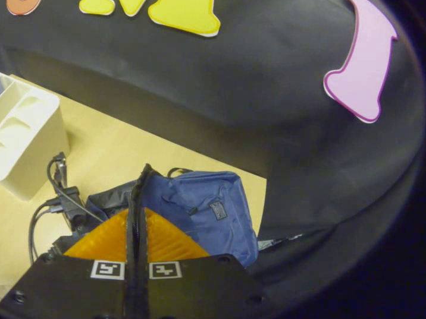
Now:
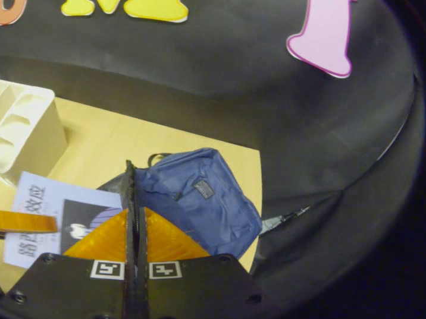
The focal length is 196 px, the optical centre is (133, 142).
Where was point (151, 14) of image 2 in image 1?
[178, 23]
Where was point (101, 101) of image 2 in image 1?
[111, 109]
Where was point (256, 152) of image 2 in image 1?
[263, 180]
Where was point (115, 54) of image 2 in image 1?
[132, 63]
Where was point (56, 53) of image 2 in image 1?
[69, 52]
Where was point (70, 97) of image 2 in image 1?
[78, 99]
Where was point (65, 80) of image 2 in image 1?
[75, 81]
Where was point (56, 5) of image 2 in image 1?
[74, 0]
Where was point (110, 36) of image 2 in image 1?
[129, 42]
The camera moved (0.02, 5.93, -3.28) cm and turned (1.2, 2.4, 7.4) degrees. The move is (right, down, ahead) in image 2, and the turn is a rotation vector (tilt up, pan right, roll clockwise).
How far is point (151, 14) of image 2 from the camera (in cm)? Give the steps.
Same point in image 1: (178, 23)
Lens distortion: too large to triangulate
Estimated depth ≈ 35.1 cm
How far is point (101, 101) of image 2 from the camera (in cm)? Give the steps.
Same point in image 1: (111, 109)
Lens distortion: too large to triangulate
Estimated depth ≈ 63.0 cm
